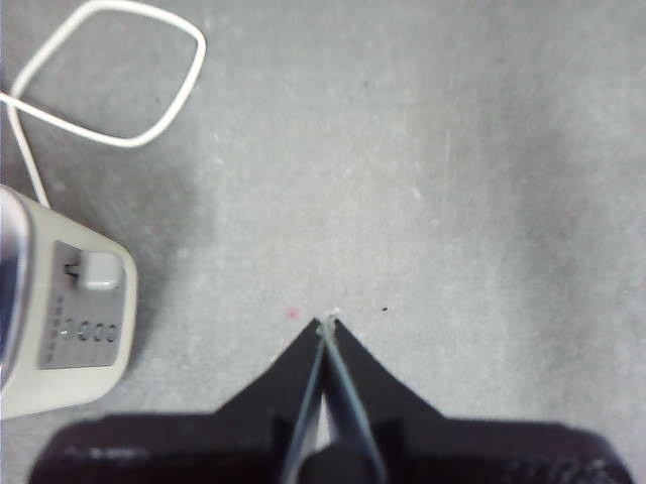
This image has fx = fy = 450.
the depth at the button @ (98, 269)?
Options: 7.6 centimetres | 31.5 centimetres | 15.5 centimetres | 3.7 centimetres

31.5 centimetres

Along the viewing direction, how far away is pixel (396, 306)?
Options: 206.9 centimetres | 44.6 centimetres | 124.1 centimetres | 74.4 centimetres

44.6 centimetres

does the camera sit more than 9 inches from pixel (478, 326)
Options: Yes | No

Yes

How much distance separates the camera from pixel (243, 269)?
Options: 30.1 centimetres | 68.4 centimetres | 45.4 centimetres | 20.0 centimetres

45.4 centimetres

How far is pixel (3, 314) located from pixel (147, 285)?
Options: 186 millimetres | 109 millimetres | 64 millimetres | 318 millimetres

186 millimetres

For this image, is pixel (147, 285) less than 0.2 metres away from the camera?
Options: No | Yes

No

